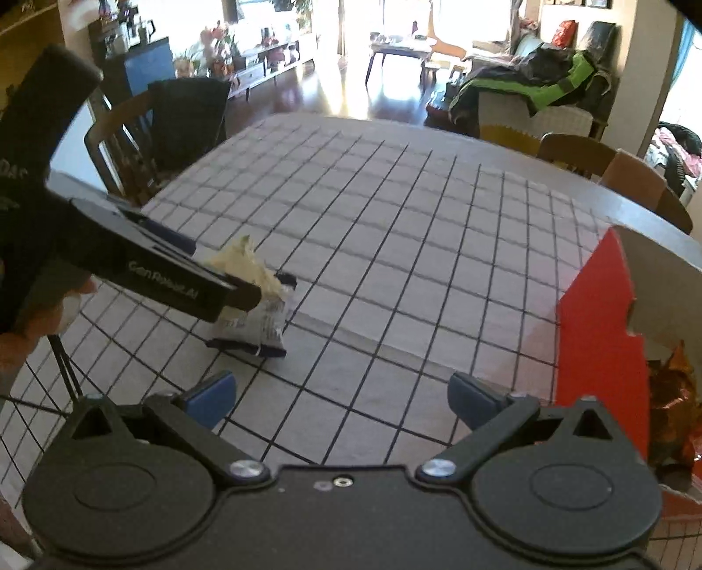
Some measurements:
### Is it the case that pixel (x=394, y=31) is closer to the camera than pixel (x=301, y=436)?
Nope.

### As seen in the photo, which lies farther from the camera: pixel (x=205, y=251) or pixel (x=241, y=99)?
Pixel (x=241, y=99) is more distant.

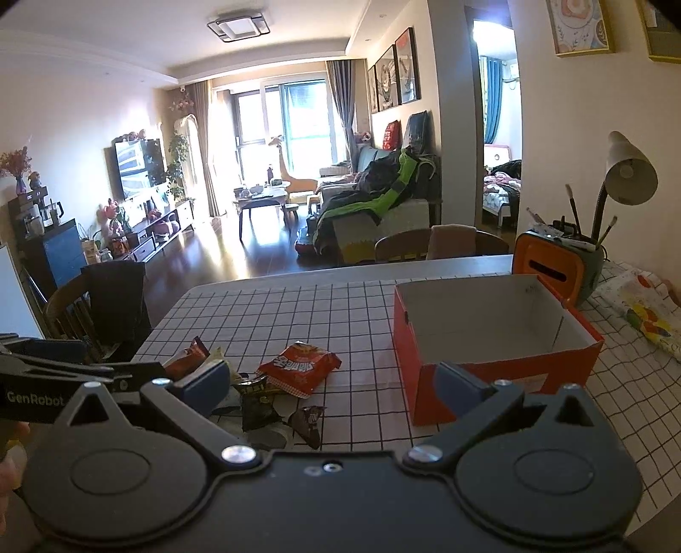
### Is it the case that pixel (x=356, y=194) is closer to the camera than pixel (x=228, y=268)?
Yep.

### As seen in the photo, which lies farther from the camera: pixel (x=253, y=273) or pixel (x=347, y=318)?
Pixel (x=253, y=273) is more distant.

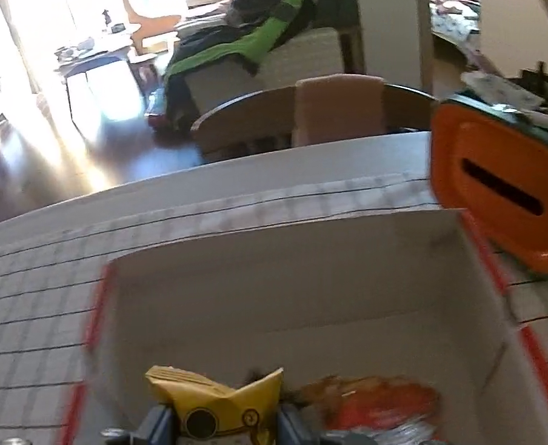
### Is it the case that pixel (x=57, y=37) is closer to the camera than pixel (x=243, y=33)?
Nope.

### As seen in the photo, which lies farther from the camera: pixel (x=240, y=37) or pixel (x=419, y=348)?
Pixel (x=240, y=37) is more distant.

